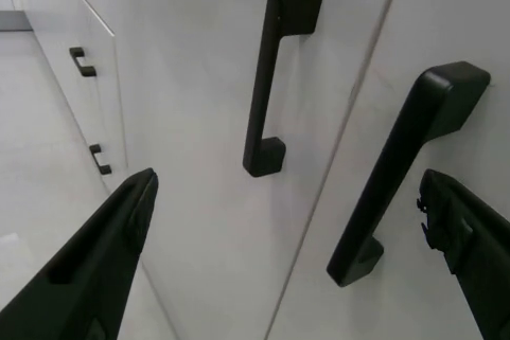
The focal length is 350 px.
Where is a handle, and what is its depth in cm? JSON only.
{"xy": [450, 87], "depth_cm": 8.3}
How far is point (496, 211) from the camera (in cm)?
10.0
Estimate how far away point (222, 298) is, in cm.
33.1
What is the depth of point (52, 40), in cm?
101.0
